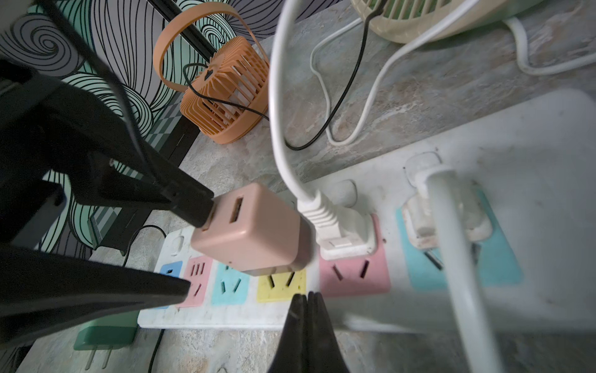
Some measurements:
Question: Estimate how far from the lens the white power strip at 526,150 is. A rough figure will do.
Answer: 9 centimetres

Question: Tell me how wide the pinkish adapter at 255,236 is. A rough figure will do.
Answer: 6 centimetres

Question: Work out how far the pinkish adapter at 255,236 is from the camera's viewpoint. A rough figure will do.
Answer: 9 centimetres

